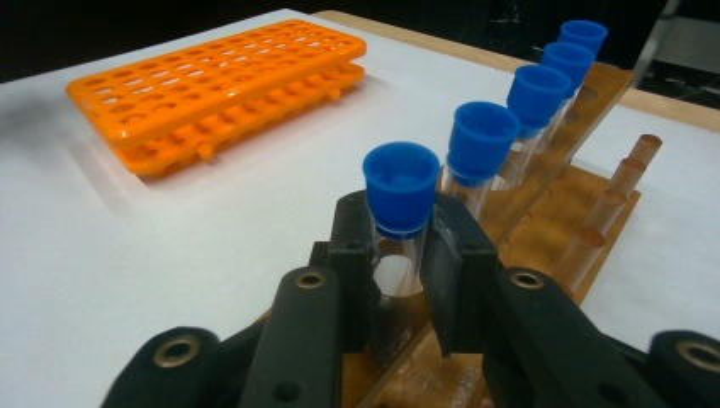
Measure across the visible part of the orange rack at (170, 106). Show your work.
True size ≈ 21.5 cm
Edges: (100, 132), (349, 61)
Apparent size = √((349 - 100)² + (132 - 61)²) = 259 px
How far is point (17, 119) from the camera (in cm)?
36.3
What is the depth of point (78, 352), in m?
0.182
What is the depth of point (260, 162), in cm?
29.8
